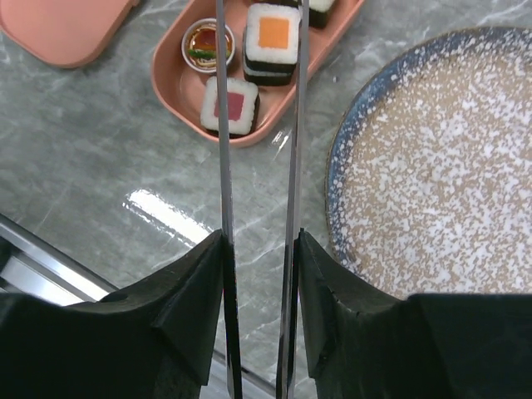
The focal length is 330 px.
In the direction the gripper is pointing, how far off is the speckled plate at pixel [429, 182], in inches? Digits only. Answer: 4.1
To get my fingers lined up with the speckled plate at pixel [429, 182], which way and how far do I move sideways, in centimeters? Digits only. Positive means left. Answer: -13.6
